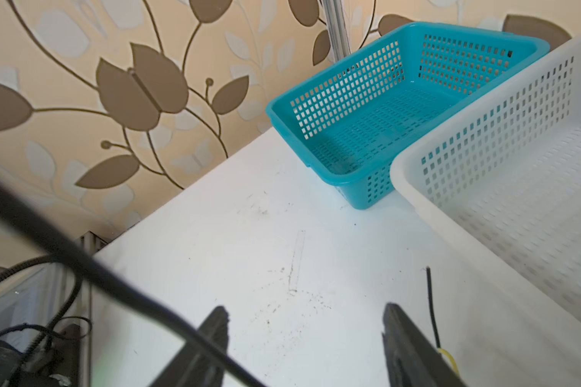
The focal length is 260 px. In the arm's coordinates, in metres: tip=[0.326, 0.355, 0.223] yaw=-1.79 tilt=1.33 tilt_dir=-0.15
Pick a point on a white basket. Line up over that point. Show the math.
White basket: pixel (532, 180)
Spot straight below the gripper: below the picture
Error right in the picture ≈ 0.243 m
Error up in the picture ≈ 0.193 m
Picture right, in the arm's axes = (cos(yaw), sin(yaw)) = (cos(-1.79), sin(-1.79)) = (-0.217, -0.976)
Picture up, in the arm's axes = (-sin(yaw), cos(yaw)) = (0.976, -0.217)
Move = error right × picture right + error up × picture up = 0.243 × (-0.217, -0.976) + 0.193 × (0.976, -0.217) = (0.136, -0.279) m
New position = tip + move = (0.326, 0.355) + (0.136, -0.279) = (0.462, 0.076) m
Distance to move = √(0.136² + (-0.279)²) = 0.310 m
Lined up already (within 0.02 m)? 0.310 ≥ 0.02, so no
